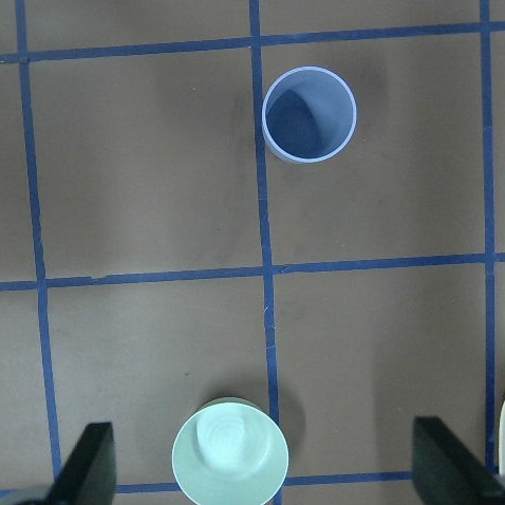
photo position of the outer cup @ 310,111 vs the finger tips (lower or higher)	higher
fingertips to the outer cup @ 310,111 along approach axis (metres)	0.363
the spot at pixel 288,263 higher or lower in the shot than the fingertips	higher
